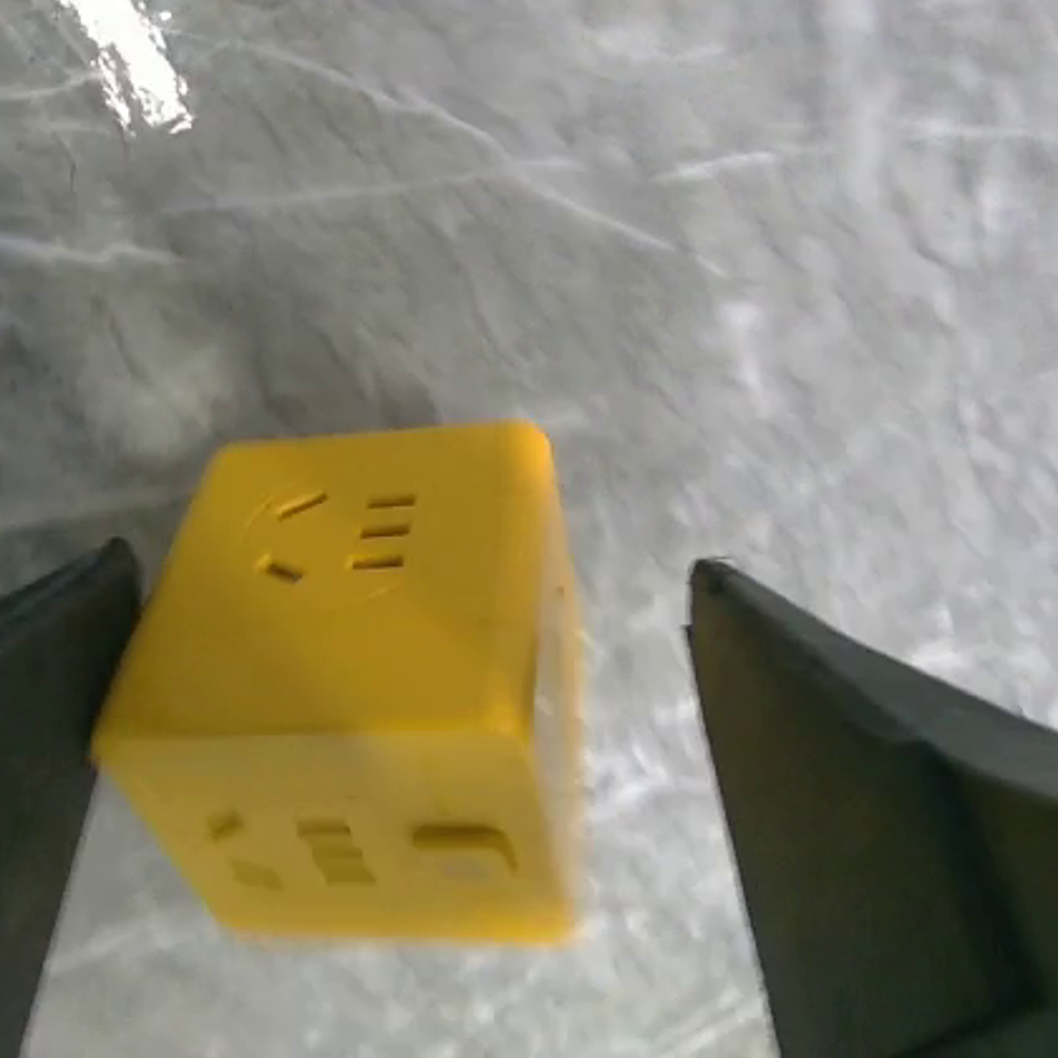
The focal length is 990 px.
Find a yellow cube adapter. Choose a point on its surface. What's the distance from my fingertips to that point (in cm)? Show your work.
Where the fingertips would meet: at (410, 577), depth ≈ 14.9 cm
Yellow cube adapter: at (338, 729), depth ≈ 11.7 cm
Forward = object depth - fingertip depth = 11.7 - 14.9 = -3.2 cm
Right of the fingertips ≈ -0.7 cm
Down from the fingertips ≈ 1.4 cm
Total distance = sqrt(forward^2 + right^2 + down^2) = sqrt((-3.2)^2 + (-0.7)^2 + 1.4^2) = 3.6 cm
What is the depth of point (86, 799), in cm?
13.3
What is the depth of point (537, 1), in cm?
17.7
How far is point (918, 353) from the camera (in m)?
0.251
